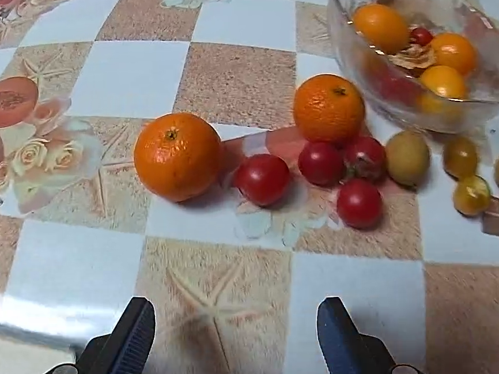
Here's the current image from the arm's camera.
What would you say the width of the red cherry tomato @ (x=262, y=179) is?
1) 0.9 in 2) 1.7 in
1) 0.9 in
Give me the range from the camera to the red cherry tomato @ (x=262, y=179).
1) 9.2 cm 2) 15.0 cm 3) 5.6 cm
2) 15.0 cm
